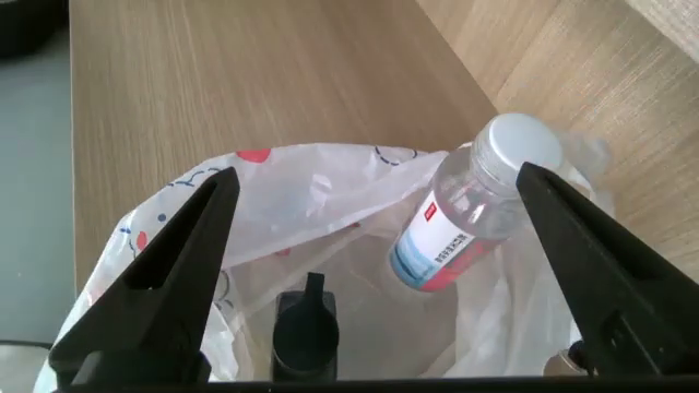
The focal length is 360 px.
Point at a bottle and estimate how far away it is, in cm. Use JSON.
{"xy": [472, 213], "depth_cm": 18.9}
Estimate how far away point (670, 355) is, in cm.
6.5
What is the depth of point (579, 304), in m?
0.091
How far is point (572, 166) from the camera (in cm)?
21.5
